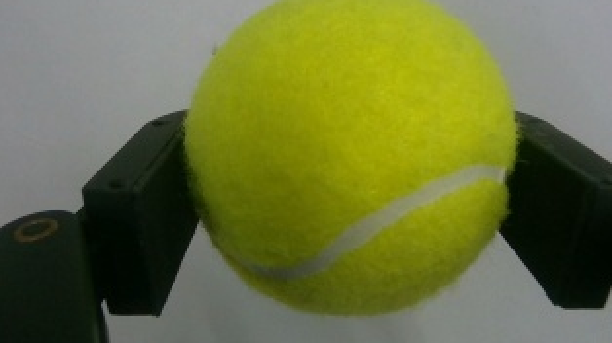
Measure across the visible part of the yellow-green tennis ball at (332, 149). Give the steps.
True span ≈ 6.5 cm
Edge pixels: (186, 149), (515, 149)
Span in the image = 515 − 186 = 329 px
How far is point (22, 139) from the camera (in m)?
0.163
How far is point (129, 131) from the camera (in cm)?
16.8
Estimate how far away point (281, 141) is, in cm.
6.9
